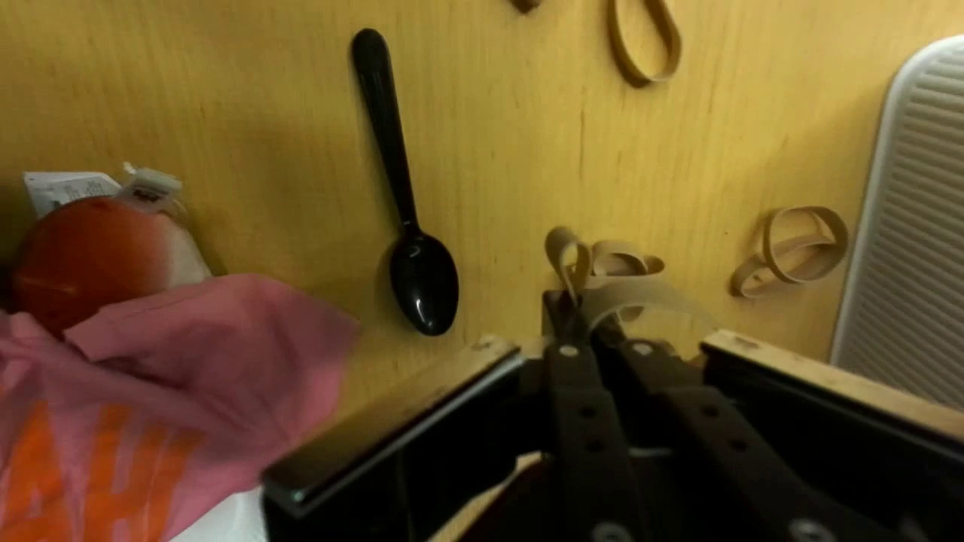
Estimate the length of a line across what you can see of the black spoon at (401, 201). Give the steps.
True size ≈ 15.3 cm
Endpoints: (354, 36), (439, 335)
Size in the image = √((439 - 354)² + (335 - 36)²) = 311 px
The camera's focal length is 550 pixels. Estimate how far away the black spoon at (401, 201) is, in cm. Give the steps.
Depth = focal length × true size / size in the image = 550 × 15.3 / 311 = 27.1 cm
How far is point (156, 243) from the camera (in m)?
0.25
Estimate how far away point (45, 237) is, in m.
0.23
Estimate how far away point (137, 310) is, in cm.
23.4
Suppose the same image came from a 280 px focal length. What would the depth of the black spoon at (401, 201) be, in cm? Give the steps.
Depth = focal length × true size / size in the image = 280 × 15.3 / 311 = 13.8 cm
